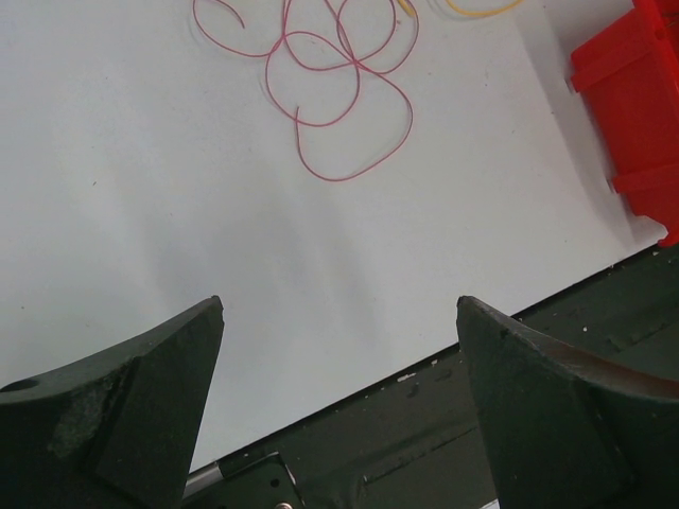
left or right for the red bin at (626, 76) Answer: right
How far is it, along the gripper's heading, from the fingertips to the red bin at (626, 76) in meters? A rough figure will do. Answer: approximately 0.21m
